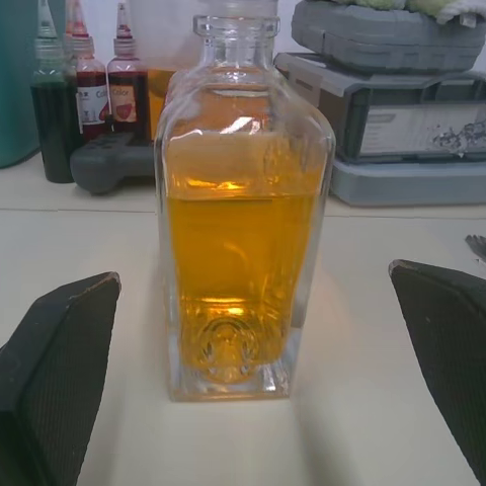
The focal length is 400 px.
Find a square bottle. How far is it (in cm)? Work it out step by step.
Pixel: (240, 233)
Opposite edges: (158, 203), (326, 197)
Size in pixels = √((326 − 158)² + (203 − 197)²) = 168 px
True size ≈ 5.3 cm
Depth = focal length × true size ÷ size in pixels = 400 × 5.3 ÷ 168 = 12.6 cm
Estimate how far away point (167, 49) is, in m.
0.398
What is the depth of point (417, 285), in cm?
8.7
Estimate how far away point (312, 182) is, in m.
0.121
